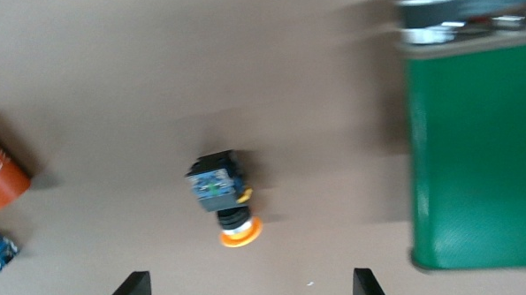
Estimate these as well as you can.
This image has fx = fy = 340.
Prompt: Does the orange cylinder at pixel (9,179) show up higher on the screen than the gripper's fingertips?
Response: yes

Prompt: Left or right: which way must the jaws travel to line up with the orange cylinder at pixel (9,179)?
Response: left

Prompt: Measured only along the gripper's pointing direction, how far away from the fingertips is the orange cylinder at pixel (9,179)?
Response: 0.140 meters

